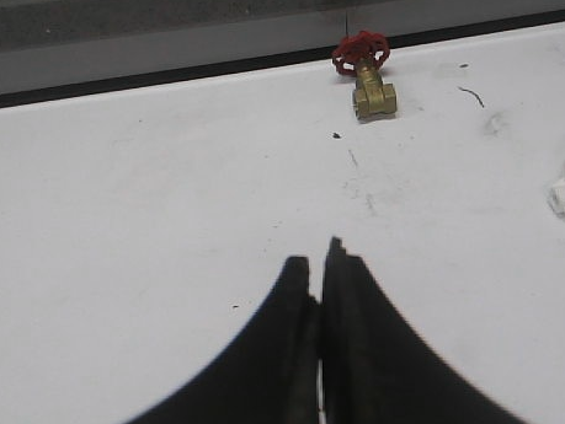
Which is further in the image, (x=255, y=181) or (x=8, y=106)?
(x=8, y=106)

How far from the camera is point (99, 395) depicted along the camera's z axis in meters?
0.36

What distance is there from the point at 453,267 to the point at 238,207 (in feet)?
0.52

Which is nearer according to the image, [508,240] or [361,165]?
[508,240]

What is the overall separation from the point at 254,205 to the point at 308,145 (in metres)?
0.07

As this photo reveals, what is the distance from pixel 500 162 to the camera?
0.45 metres

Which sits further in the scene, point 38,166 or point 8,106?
point 8,106

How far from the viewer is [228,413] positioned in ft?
0.23

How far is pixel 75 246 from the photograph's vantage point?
0.44 m

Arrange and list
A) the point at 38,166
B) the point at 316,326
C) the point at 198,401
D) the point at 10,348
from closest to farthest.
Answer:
the point at 198,401 → the point at 316,326 → the point at 10,348 → the point at 38,166

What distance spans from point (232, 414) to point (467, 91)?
484mm

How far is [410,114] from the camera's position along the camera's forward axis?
1.619ft

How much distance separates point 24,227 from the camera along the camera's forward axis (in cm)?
45.8

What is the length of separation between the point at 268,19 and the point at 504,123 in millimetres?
223

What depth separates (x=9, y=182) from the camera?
49.4 cm

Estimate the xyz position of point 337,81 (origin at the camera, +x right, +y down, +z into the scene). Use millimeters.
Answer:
(50, -118, 537)

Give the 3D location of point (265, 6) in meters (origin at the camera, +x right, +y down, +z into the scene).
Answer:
(-0.015, -0.179, 0.518)

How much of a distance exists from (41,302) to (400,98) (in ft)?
1.04

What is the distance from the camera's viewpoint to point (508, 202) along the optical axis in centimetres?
41.8

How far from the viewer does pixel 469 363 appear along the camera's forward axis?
343 mm

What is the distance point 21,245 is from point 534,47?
1.513ft

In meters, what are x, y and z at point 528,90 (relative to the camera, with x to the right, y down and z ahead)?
(0.210, -0.104, 0.498)

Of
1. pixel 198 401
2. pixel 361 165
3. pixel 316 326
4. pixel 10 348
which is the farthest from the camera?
pixel 361 165
